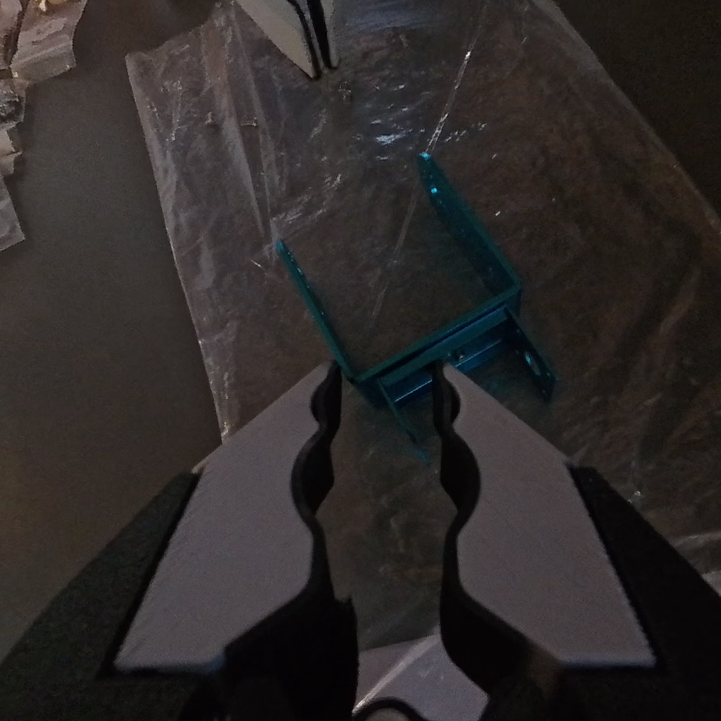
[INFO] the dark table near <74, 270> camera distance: 226 millimetres
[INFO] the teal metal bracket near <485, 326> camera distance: 141 millimetres
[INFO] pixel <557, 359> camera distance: 154 millimetres
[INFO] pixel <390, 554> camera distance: 145 millimetres
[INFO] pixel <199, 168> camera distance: 228 millimetres
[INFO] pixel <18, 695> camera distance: 58 millimetres
